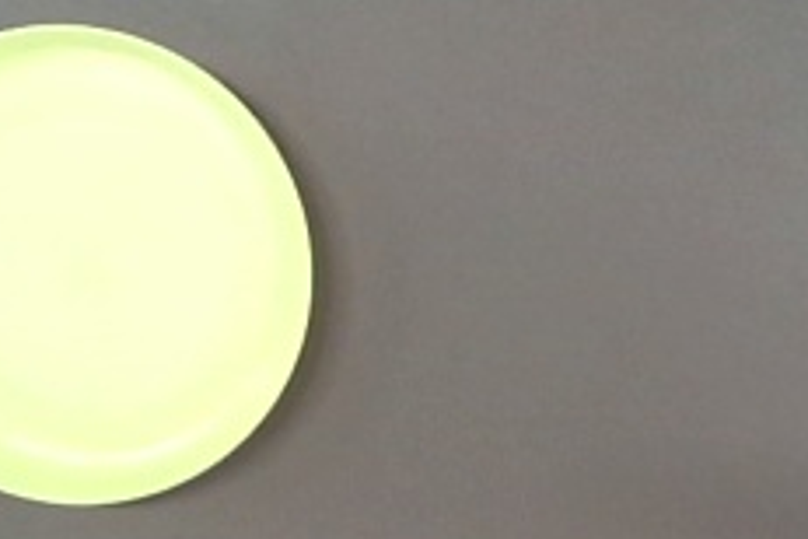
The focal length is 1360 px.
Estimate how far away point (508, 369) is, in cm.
53.5
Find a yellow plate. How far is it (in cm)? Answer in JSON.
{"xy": [68, 222], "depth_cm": 52.3}
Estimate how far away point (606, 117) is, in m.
0.521
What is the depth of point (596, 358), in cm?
53.5
